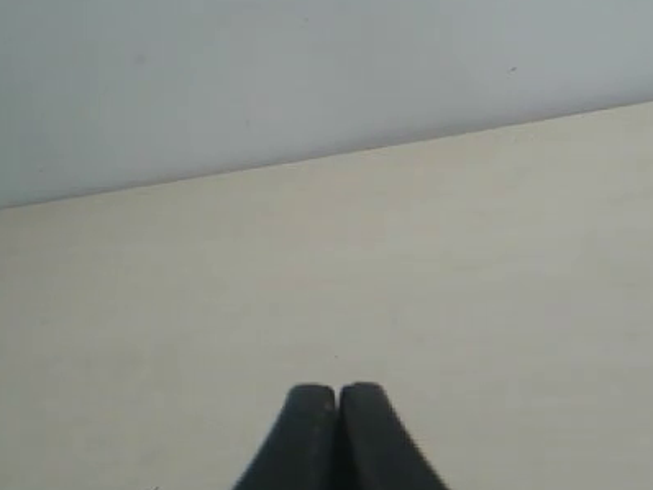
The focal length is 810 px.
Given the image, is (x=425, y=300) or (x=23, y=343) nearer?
(x=425, y=300)

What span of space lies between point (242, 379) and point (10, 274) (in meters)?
0.337

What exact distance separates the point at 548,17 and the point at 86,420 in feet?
1.428

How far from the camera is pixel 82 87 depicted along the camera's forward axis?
0.750 metres

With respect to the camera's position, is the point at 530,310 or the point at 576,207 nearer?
the point at 530,310

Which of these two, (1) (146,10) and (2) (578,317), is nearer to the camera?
(2) (578,317)

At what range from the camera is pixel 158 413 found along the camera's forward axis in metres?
0.497

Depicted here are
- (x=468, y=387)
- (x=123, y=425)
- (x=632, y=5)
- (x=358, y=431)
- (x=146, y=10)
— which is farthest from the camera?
(x=146, y=10)

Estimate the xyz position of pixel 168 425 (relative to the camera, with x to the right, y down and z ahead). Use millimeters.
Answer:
(-94, 107, 485)

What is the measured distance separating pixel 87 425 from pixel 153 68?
340 mm

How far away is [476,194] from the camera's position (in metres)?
0.585

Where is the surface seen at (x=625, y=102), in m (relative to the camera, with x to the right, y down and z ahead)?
(0.235, -0.112, 0.633)

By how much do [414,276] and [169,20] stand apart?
1.071 feet

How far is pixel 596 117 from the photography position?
2.035 ft

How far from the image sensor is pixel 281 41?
67.2cm

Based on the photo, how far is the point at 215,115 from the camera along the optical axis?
28.87 inches

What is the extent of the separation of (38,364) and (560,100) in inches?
17.59

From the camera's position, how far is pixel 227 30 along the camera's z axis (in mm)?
677

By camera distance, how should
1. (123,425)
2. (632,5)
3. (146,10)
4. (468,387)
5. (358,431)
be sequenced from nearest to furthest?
(358,431), (468,387), (123,425), (632,5), (146,10)

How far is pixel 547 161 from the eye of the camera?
1.939ft

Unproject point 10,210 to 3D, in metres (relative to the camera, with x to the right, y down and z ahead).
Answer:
(-0.336, -0.037, 0.867)

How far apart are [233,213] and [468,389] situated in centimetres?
31.9

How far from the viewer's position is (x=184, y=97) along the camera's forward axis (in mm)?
729
